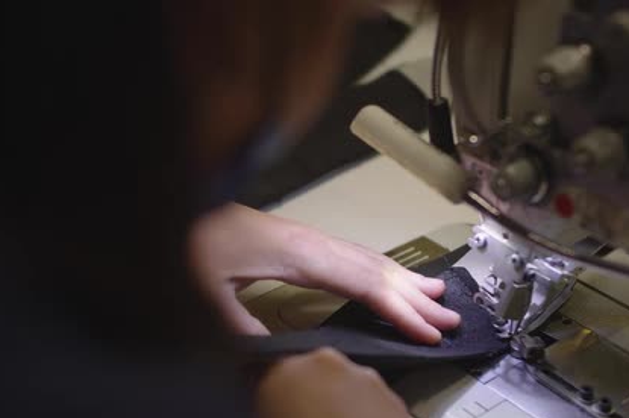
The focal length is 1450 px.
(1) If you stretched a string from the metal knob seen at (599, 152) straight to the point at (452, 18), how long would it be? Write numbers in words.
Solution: one hundred eighteen millimetres
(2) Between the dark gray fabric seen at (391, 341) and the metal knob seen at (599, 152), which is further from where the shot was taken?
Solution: the dark gray fabric
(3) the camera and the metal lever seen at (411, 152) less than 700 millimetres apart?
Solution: no
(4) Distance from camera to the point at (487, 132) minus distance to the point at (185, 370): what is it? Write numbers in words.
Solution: one hundred thirty-eight millimetres
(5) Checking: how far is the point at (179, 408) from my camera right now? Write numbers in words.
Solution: six hundred ninety millimetres
